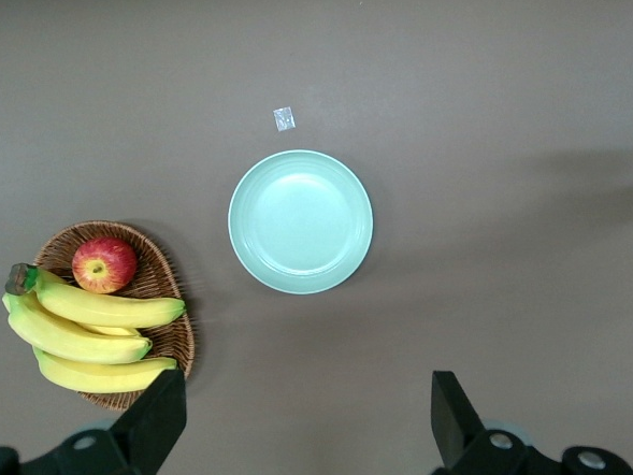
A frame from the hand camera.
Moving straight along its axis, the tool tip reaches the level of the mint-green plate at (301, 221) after 42.4 centimeters.
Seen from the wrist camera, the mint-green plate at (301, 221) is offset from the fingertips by 4.0 centimeters left.
